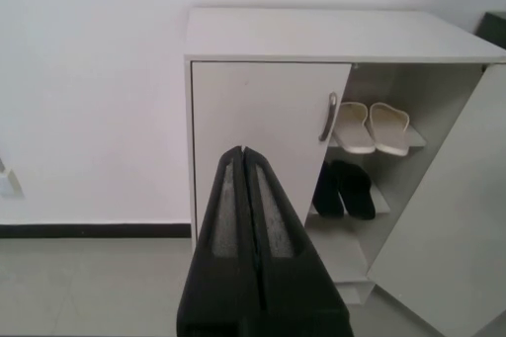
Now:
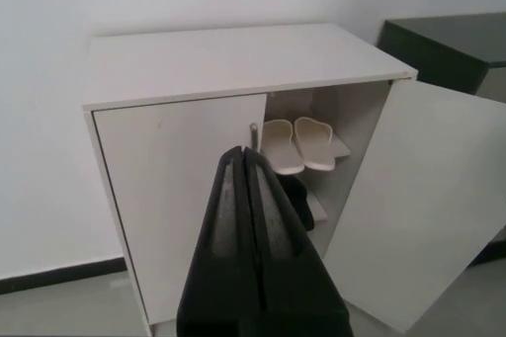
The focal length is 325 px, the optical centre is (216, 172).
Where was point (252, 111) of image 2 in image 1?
[335, 80]
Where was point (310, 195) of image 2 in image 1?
[373, 186]
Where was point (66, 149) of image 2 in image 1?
[150, 111]
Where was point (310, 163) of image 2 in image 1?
[382, 146]
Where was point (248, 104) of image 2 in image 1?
[332, 73]
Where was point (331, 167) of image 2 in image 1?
[404, 153]
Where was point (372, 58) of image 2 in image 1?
[466, 42]
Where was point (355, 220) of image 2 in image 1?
[420, 214]
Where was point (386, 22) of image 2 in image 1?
[487, 14]
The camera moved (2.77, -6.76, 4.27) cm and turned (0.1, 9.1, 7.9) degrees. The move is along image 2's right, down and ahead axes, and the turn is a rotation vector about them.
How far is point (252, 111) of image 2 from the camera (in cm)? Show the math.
In image 1: (335, 80)
Lens distortion: small
Without the rotation = (335, 80) rotated by (-0.1, -9.1, -7.9) degrees = (266, 73)
Parallax in y = 73 - 111 = -38 px
Pixels from centre = 73 - 172 = -99 px
Depth = (focal length · move down - pixels from centre · move ahead) / parallax = (325 · (-6.76) - (-99) · 4.27) / (-38) = (-2197 - (-422.73)) / (-38) = -1774.27 / (-38) = 46.7 cm
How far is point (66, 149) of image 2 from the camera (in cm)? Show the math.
In image 1: (150, 111)
Lens distortion: small
Without the rotation = (150, 111) rotated by (-0.1, -9.1, -7.9) degrees = (86, 122)
Parallax in y = 122 - 149 = -27 px
Pixels from centre = 122 - 172 = -50 px
Depth = (focal length · move down - pixels from centre · move ahead) / parallax = (325 · (-6.76) - (-50) · 4.27) / (-27) = (-2197 - (-213.5)) / (-27) = -1983.5 / (-27) = 73.5 cm
